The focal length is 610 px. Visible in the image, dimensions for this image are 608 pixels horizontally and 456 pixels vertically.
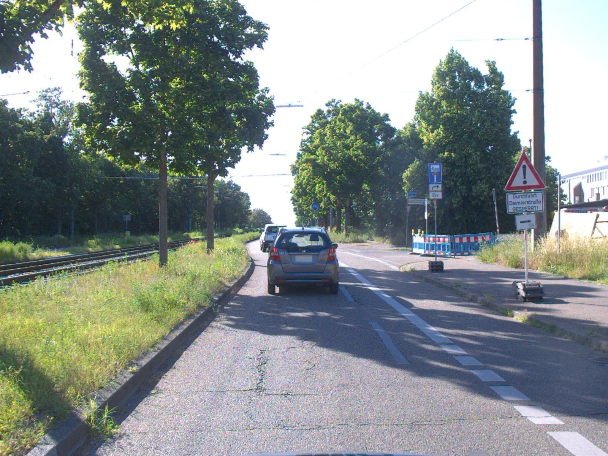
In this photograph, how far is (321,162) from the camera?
5027 centimetres

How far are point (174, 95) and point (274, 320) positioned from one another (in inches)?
286

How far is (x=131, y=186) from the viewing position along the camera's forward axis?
7596cm

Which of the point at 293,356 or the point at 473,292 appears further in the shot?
the point at 473,292

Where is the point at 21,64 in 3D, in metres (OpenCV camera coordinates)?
(-3.19, -1.77, 6.98)

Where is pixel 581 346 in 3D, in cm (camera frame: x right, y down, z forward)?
(386, 157, 848)

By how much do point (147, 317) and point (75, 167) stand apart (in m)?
61.2

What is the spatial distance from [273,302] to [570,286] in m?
7.19

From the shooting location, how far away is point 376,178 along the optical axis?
5018cm

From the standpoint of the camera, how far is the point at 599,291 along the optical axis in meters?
13.3

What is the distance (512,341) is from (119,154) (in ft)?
40.4

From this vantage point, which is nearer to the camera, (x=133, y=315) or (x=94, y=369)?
(x=94, y=369)

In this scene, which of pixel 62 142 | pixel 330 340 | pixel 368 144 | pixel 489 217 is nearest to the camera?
pixel 330 340

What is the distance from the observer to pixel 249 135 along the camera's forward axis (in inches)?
1046

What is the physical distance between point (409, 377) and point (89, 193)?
7366 cm

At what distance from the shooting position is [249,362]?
7124 mm

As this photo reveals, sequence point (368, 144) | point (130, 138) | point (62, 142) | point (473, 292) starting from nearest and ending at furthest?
point (473, 292)
point (130, 138)
point (368, 144)
point (62, 142)

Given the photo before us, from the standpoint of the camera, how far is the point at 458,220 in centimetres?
4233

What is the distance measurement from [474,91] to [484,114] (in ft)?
9.88

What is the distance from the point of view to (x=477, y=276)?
18.1 m

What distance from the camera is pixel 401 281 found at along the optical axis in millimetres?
18249

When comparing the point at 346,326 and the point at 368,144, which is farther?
the point at 368,144

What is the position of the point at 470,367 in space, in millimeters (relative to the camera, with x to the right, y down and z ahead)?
(1912, 1519, 7015)
